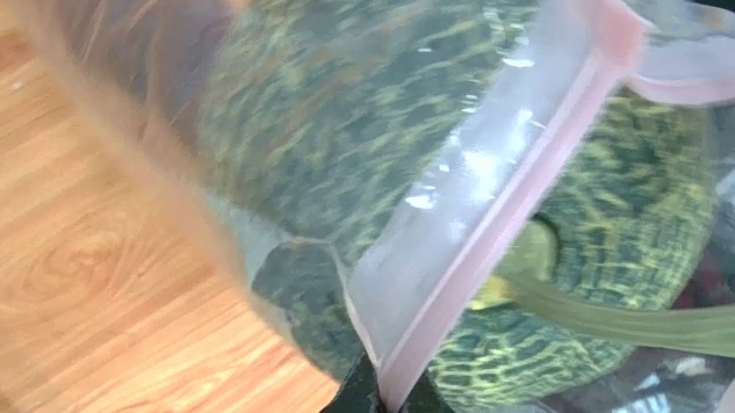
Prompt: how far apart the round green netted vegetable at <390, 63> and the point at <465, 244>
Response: 0.033 meters

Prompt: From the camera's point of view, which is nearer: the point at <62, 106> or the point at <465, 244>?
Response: the point at <465, 244>

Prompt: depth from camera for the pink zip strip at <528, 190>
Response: 0.107 meters

